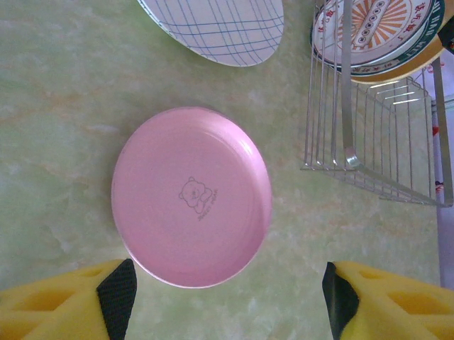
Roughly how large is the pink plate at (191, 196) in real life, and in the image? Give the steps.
Real size ≈ 19.5 cm
Edges: (191, 108), (191, 287)
Size in the image = 287 - 108 = 179 px
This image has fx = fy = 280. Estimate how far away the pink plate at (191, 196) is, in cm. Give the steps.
Depth = focal length · real size / size in the image = 280 · 19.5 / 179 = 30.5 cm
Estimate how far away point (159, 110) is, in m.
0.326
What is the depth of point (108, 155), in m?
0.286
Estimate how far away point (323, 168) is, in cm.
47.6
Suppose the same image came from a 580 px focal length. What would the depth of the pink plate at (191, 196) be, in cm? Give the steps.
Depth = focal length · real size / size in the image = 580 · 19.5 / 179 = 63.2 cm
